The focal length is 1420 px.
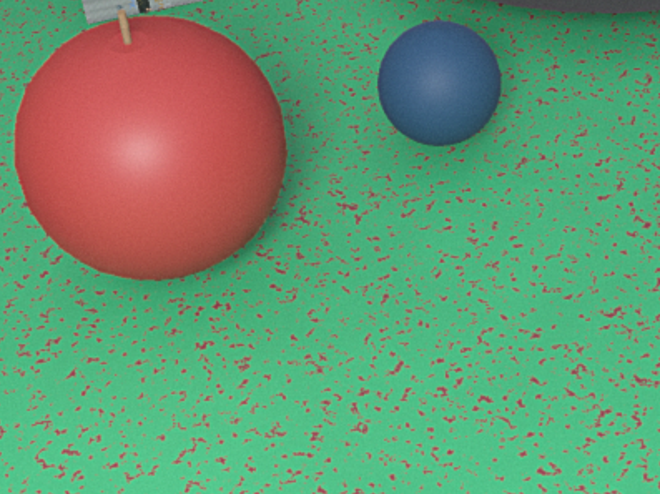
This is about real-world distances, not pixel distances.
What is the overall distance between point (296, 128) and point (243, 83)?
0.092 metres

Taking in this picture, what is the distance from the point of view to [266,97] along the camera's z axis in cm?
43.2

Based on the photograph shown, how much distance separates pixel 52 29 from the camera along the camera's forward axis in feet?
1.918

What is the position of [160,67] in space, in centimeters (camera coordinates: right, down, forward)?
(-4.9, -5.2, 41.3)

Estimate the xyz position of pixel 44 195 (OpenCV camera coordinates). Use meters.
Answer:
(-0.084, -0.015, 0.420)

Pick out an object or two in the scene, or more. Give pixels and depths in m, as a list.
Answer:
- ball [439,83]: 0.468 m

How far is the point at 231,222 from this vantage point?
1.390 ft

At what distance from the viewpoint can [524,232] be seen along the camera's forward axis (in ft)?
1.502

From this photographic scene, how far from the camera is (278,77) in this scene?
0.541m

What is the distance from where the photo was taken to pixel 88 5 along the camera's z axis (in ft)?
1.898

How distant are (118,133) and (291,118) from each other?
0.406ft

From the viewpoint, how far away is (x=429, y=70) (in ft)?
1.537

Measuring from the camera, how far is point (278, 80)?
540mm
